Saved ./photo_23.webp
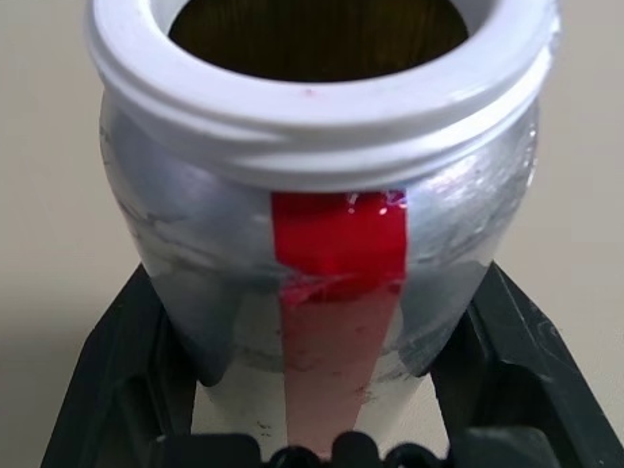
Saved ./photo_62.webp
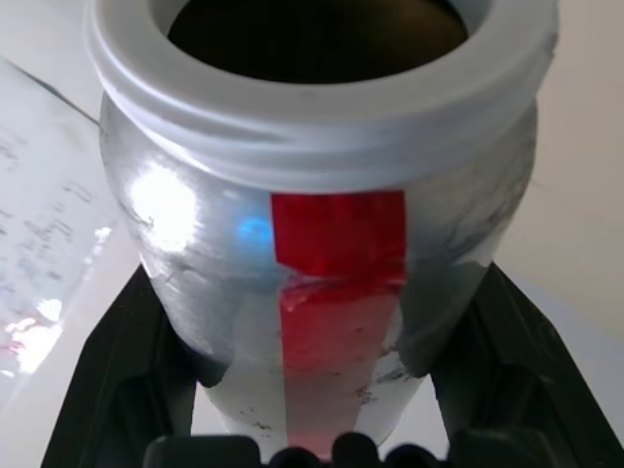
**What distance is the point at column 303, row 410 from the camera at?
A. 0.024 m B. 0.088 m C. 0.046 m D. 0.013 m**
B

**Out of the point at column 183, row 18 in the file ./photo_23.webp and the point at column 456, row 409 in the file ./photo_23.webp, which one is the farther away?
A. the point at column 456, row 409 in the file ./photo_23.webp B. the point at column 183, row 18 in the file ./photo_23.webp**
A

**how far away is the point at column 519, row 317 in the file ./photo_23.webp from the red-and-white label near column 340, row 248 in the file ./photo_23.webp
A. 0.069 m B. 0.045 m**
B

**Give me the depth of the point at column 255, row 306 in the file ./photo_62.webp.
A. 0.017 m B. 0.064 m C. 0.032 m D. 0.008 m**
B

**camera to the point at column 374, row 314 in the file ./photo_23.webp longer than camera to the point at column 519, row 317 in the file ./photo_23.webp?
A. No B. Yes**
A

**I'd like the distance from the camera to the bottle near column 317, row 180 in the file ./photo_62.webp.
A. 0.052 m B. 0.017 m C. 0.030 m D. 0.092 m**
A

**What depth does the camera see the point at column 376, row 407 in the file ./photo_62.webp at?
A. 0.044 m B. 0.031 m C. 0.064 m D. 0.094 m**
D

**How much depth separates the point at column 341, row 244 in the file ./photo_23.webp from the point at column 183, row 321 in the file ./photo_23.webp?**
0.022 m

